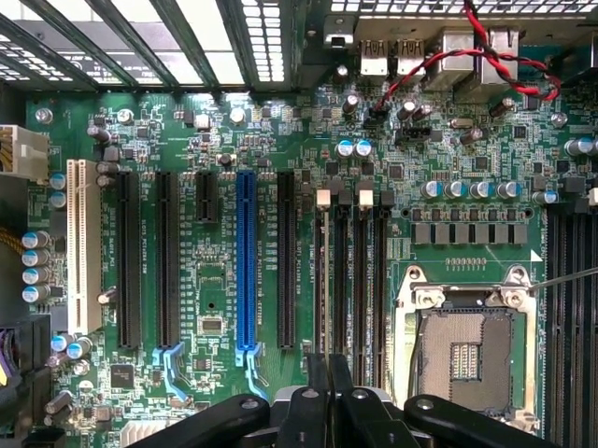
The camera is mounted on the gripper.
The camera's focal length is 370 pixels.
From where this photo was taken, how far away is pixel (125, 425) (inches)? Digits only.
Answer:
7.6
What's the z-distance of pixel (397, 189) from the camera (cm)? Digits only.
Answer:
19.5
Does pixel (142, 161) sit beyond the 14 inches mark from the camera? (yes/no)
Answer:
No.
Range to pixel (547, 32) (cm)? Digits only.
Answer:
16.8
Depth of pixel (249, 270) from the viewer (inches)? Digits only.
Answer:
7.4
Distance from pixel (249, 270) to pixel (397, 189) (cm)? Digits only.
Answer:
8.8
